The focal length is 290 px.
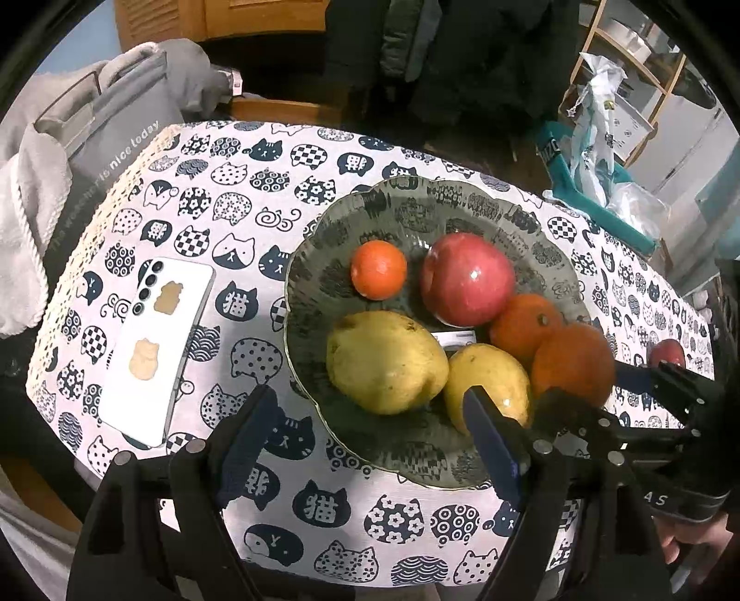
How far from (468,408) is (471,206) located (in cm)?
22.3

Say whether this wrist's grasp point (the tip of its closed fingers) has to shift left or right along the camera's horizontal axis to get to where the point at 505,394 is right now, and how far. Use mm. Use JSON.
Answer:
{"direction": "right", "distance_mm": 83}

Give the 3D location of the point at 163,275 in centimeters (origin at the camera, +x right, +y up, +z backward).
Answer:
(-18.5, 3.3, -20.6)

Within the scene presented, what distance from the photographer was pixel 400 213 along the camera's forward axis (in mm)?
265

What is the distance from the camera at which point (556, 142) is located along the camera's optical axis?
0.402 metres

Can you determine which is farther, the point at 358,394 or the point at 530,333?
the point at 530,333

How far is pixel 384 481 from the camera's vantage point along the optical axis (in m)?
0.174

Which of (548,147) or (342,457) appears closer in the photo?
(342,457)

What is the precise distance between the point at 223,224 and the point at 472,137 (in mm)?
651

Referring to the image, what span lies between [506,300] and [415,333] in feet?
0.262

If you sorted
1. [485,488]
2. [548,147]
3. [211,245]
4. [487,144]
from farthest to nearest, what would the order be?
[487,144], [548,147], [211,245], [485,488]

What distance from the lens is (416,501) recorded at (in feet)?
0.551

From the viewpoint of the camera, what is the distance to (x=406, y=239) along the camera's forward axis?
0.262 m

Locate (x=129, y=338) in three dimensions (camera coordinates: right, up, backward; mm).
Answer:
(-202, -22, -176)

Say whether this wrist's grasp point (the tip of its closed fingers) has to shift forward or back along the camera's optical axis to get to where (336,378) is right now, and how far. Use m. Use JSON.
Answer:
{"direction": "forward", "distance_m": 0.031}

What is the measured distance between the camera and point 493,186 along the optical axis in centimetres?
28.5

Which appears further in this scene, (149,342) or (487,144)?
(487,144)

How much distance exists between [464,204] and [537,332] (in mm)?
152

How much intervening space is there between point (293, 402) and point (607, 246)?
431mm

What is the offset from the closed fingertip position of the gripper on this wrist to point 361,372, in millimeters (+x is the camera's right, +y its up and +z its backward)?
(-3, 1, -24)

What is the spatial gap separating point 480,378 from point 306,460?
5.09 inches

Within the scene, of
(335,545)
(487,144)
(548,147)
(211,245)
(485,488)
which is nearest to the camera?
(335,545)

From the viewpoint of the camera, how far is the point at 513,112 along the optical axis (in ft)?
1.365

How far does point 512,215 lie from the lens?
23.7 centimetres

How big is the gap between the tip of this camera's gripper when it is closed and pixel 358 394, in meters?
0.032

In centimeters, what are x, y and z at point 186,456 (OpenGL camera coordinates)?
(-5.4, -4.2, -6.3)

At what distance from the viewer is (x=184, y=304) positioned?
20.1cm
